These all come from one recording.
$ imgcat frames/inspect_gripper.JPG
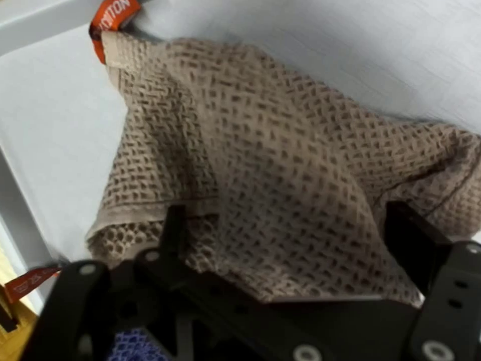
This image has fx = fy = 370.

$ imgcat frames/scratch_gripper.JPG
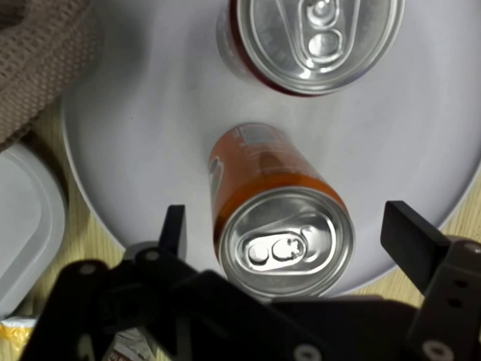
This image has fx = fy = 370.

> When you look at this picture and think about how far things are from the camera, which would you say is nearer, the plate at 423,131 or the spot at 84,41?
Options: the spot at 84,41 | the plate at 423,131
the spot at 84,41
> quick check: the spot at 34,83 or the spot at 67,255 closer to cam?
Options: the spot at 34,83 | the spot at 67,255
the spot at 34,83
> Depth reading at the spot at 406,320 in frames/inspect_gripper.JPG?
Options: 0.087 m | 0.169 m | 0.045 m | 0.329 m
0.087 m
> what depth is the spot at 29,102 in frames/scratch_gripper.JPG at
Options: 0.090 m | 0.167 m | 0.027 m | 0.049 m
0.167 m
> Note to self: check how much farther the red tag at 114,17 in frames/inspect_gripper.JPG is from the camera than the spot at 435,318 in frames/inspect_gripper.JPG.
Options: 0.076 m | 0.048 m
0.076 m
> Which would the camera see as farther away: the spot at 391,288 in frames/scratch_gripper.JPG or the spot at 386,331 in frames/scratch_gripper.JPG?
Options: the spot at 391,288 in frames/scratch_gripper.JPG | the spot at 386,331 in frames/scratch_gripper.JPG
the spot at 391,288 in frames/scratch_gripper.JPG
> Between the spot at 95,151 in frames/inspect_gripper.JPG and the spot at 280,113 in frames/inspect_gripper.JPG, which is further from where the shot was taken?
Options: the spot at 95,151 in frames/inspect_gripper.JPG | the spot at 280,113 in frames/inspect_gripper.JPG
the spot at 95,151 in frames/inspect_gripper.JPG
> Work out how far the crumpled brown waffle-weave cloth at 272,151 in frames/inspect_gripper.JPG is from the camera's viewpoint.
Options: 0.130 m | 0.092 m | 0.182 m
0.130 m
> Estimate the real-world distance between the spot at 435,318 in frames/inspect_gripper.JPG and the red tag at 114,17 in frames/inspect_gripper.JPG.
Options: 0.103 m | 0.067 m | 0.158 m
0.158 m
